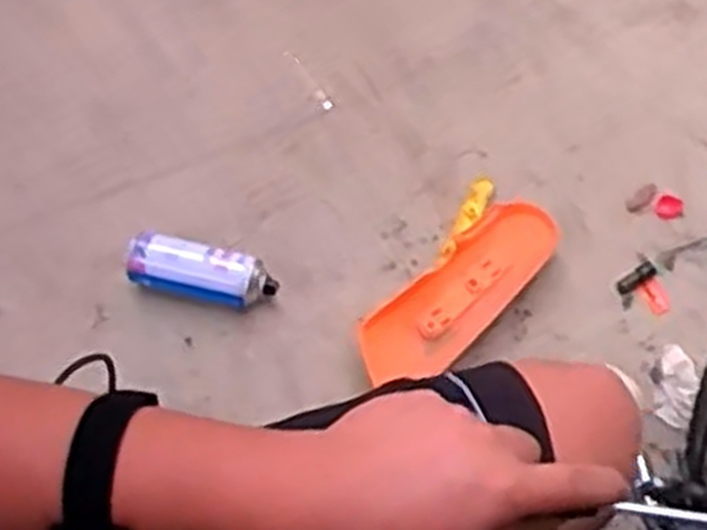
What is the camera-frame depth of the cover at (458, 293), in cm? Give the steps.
Edge pixels: (368, 378), (551, 217)
Real size parallel to the image plane ≈ 30.4 cm
Size in the image = √((551 - 368)² + (378 - 217)²) = 244 px
Focal length ≈ 1020 px
Distance = focal length × real size / size in the image = 1020 × 30.4 / 244 = 127.1 cm
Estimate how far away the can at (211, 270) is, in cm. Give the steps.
Edge pixels: (127, 253), (278, 288)
Real size parallel to the image plane ≈ 19.4 cm
Size in the image = √((278 - 127)² + (288 - 253)²) = 155 px
Distance = focal length × real size / size in the image = 1020 × 19.4 / 155 = 127.7 cm
